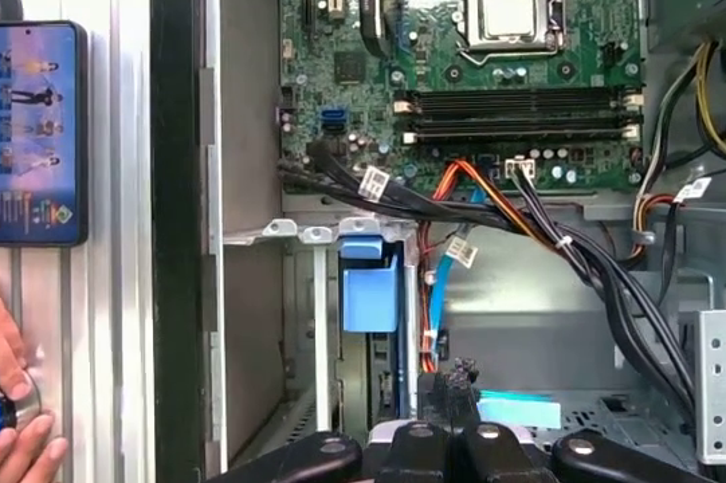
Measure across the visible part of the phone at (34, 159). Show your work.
True size ≈ 16.5 cm
Opposite edges: (34, 22), (34, 246)
Size in pixels = 246 − 22 = 224 px
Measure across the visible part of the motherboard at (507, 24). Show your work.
True size ≈ 24.2 cm
Opposite edges: (282, 24), (638, 24)
Size in pixels = 638 − 282 = 356 px
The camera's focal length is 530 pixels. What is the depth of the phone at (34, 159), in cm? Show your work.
Distance = focal length × true size / size in pixels = 530 × 16.5 / 224 = 39.0 cm
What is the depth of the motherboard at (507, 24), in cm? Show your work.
Distance = focal length × true size / size in pixels = 530 × 24.2 / 356 = 36.0 cm
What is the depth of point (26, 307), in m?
0.398
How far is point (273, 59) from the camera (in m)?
0.357
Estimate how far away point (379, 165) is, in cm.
36.1
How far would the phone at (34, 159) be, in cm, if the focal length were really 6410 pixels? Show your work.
Distance = focal length × true size / size in pixels = 6410 × 16.5 / 224 = 472.2 cm
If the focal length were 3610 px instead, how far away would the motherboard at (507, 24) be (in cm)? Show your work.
Distance = focal length × true size / size in pixels = 3610 × 24.2 / 356 = 245.4 cm
